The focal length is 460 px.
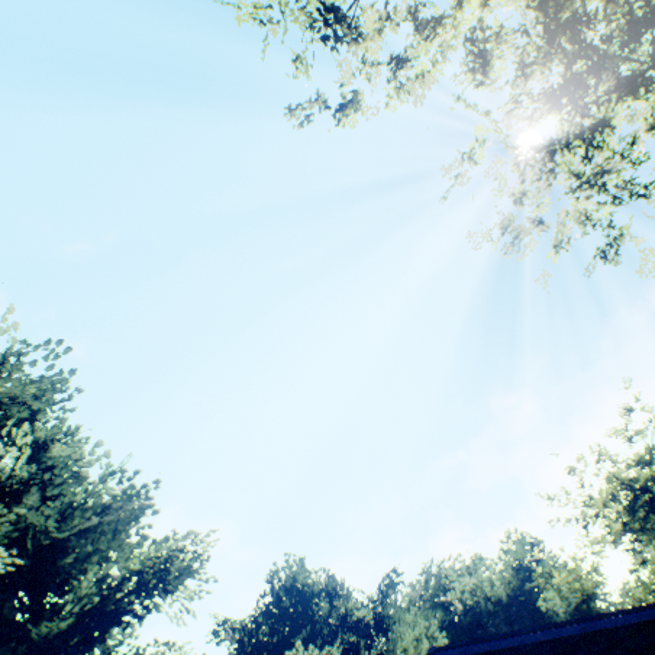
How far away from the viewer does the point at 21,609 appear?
26094 mm

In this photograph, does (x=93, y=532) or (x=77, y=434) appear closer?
(x=93, y=532)

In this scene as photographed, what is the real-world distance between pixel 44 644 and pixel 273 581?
87.6ft

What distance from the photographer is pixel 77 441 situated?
2837 centimetres

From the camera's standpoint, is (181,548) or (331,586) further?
(331,586)

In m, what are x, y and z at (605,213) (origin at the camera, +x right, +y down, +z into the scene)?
(7.59, -3.02, 12.43)

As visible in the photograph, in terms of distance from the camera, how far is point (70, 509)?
26.0m

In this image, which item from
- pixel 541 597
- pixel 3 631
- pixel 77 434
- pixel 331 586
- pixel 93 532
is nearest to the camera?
pixel 3 631

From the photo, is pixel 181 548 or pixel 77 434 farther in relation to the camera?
pixel 77 434

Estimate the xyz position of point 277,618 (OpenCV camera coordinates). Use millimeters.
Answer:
(-5021, 30132, 45629)

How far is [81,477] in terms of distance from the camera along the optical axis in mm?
27452

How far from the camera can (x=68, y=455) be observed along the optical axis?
25188 mm

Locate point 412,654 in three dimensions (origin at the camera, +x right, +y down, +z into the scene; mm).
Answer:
(7550, 28940, 37937)

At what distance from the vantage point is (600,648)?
688cm

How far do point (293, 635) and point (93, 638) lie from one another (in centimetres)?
2551

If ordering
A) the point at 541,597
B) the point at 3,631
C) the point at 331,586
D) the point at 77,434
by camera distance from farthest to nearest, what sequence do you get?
the point at 541,597
the point at 331,586
the point at 77,434
the point at 3,631

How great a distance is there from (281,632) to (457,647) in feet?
155

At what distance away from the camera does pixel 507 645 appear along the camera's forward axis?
7104mm

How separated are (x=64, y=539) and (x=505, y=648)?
27126mm

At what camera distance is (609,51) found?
9.97m

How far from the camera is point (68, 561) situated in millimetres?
26002

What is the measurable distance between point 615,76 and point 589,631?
40.8ft

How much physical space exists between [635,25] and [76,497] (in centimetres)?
3336
